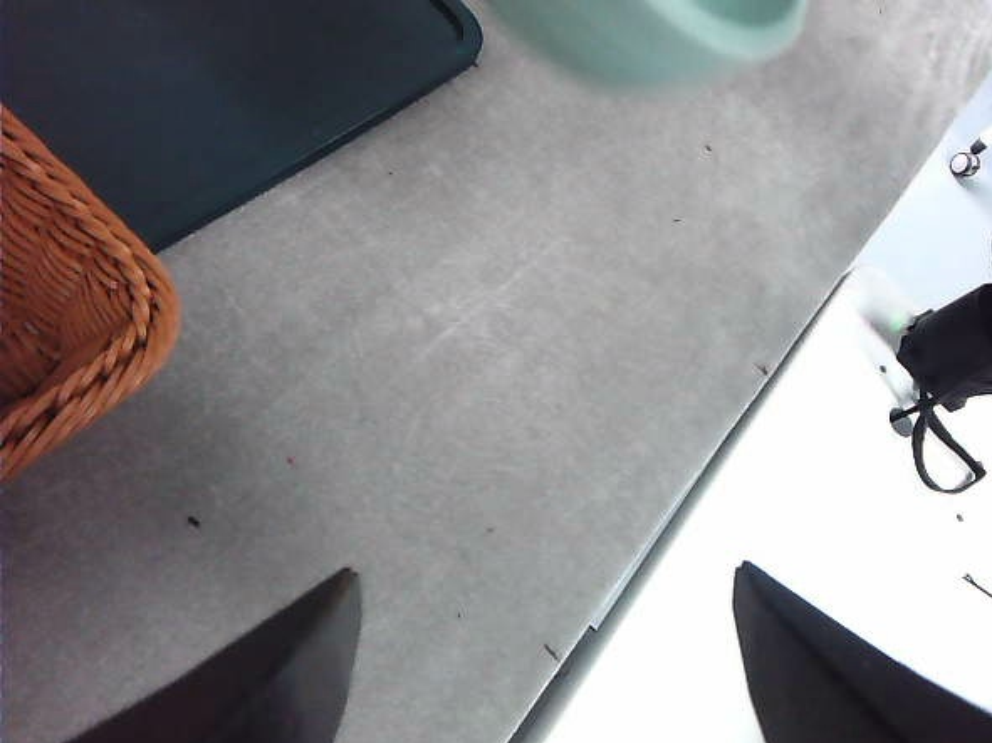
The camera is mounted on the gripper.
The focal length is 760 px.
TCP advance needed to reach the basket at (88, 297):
15.8 centimeters.
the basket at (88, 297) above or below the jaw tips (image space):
Above.
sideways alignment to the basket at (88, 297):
Left by 16.1 centimeters.
